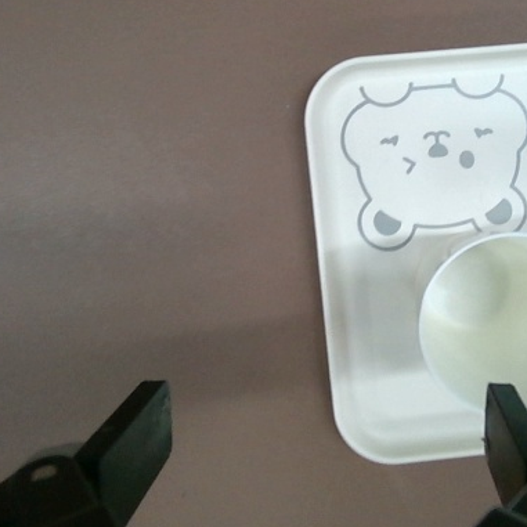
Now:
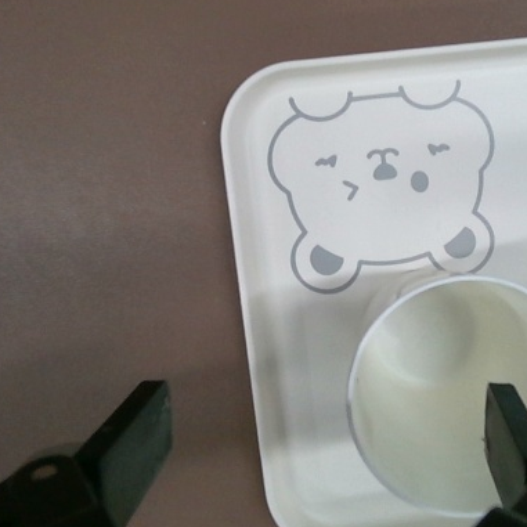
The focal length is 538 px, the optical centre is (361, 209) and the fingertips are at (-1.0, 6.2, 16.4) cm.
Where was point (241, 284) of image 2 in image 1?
[319, 242]
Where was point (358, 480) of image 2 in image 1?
[408, 405]
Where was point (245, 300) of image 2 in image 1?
[321, 255]
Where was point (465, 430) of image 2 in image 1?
[501, 362]
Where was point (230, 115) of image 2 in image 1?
[313, 101]
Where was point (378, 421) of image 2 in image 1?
[427, 356]
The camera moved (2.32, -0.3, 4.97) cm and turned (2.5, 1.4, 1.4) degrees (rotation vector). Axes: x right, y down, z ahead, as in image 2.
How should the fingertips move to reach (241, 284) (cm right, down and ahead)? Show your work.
Match in image 1: (319, 242)
Lens distortion: small
With the camera's turn undone = (319, 242) rotated by (-2.5, -1.4, -1.4) degrees = (307, 267)
Shift in x = 307 - 241 = 66 px
Pixels from centre = 307 - 361 = -54 px
Depth = (focal length * move right - pixels from centre * move ahead) / shift = (538 * 2.32 - (-54) * 4.97) / 66 = (1248.16 - (-268.38)) / 66 = 1516.54 / 66 = 23.0 cm
Right of the camera = (x - centre x) * depth / focal length = (241 - 361) * 23.0 / 538 = -5.1 cm
Down from the camera = (y - centre y) * depth / focal length = (284 - 209) * 23.0 / 538 = 3.2 cm
Offset = (right, down, depth) - fingertips = (-5.1, 3.2, 23.0) - (-1.0, 6.2, 16.4) = (-4.1, -3.0, 6.6) cm
Between the fingers? no
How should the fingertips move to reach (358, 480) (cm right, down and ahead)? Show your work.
Match in image 1: (408, 405)
Lens distortion: small
With the camera's turn undone = (408, 405) rotated by (-2.5, -1.4, -1.4) degrees = (401, 431)
Shift in y = 431 - 480 = -49 px
Pixels from centre = 431 - 209 = 222 px
Depth = (focal length * move down - pixels from centre * move ahead) / shift = (538 * (-0.3) - 222 * 4.97) / (-49) = (-161.4 - 1103.34) / (-49) = -1264.74 / (-49) = 25.8 cm
Right of the camera: about -0.1 cm
Down from the camera: about 13.2 cm
Offset = (right, down, depth) - fingertips = (-0.1, 13.2, 25.8) - (-1.0, 6.2, 16.4) = (0.9, 7.0, 9.4) cm
Between the fingers? no
